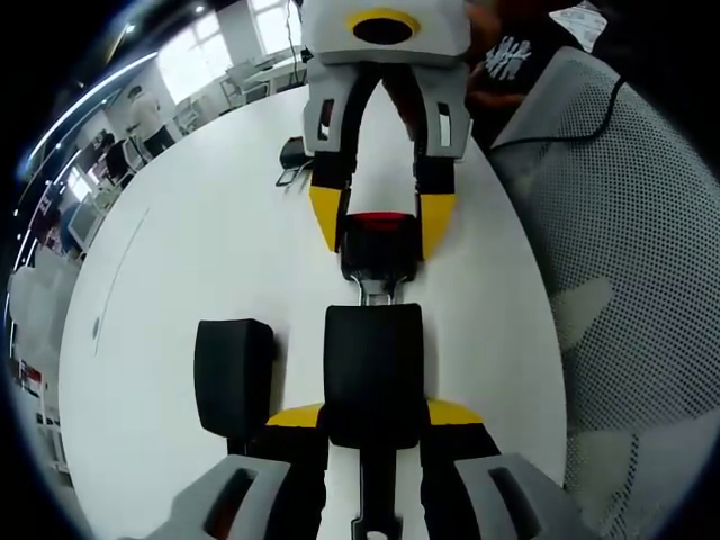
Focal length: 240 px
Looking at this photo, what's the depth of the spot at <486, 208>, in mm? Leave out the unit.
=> 179
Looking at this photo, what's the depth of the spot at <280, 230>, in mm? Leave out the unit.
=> 192
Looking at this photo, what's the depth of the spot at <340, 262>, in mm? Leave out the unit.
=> 169
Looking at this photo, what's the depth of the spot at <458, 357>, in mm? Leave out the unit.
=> 131
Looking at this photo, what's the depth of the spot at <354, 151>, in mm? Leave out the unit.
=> 137
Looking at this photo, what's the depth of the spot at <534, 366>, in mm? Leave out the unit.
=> 120
